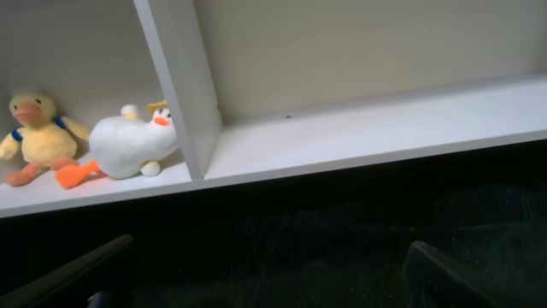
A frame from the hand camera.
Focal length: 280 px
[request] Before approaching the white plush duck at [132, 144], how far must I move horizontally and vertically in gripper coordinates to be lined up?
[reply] Move 167 millimeters left and 67 millimeters down.
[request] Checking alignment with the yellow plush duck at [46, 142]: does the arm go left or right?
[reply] The answer is left.
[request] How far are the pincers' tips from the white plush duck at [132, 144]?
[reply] Approximately 282 millimeters.
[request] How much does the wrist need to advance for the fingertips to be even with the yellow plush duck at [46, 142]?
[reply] 273 millimeters ahead.
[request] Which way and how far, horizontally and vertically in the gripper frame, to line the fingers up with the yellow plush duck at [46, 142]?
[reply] Shift 322 millimeters left and 93 millimeters down.
